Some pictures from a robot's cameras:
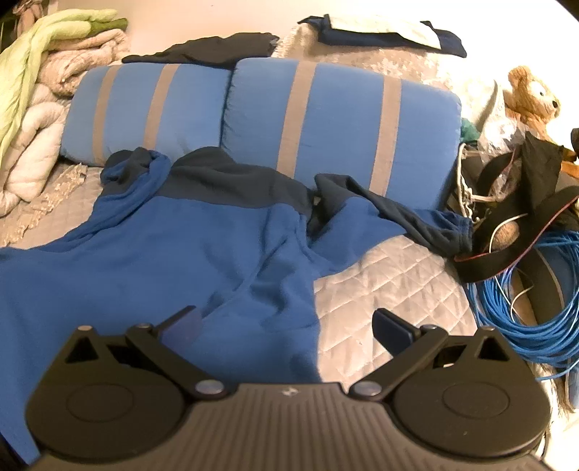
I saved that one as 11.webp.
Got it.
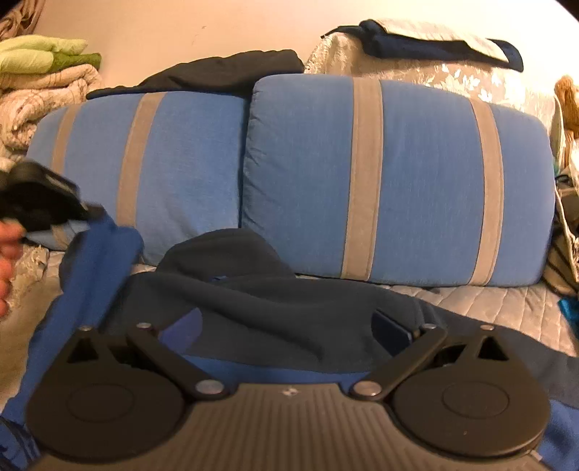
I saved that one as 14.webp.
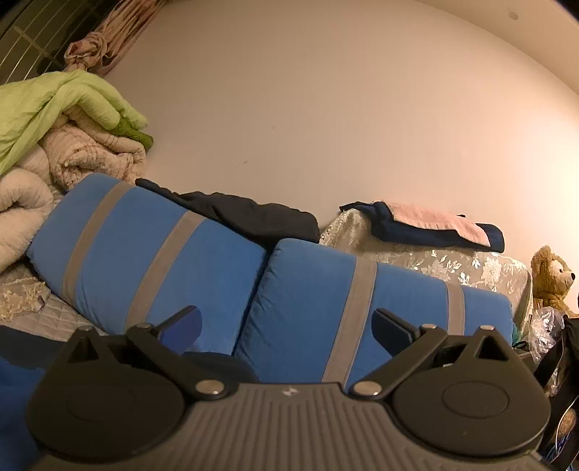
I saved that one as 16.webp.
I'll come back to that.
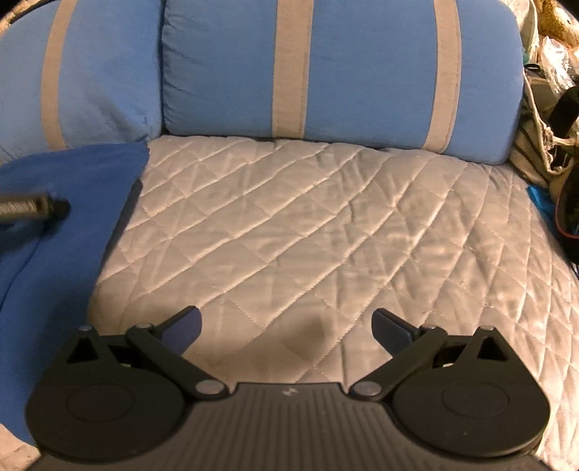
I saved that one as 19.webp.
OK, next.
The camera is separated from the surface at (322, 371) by 158 mm.
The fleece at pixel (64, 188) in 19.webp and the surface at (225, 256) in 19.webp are 179 mm apart.
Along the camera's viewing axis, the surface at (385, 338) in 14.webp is 111 mm out.
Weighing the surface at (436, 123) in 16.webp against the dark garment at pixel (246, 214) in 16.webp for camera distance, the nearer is the dark garment at pixel (246, 214) in 16.webp.
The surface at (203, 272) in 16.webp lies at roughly 479 mm from the camera.
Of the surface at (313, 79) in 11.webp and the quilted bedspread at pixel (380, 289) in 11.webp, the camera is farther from the surface at (313, 79) in 11.webp.
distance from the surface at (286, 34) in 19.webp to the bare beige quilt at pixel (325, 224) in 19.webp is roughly 231 mm
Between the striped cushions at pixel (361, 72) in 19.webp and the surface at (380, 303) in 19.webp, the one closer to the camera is the surface at (380, 303) in 19.webp.
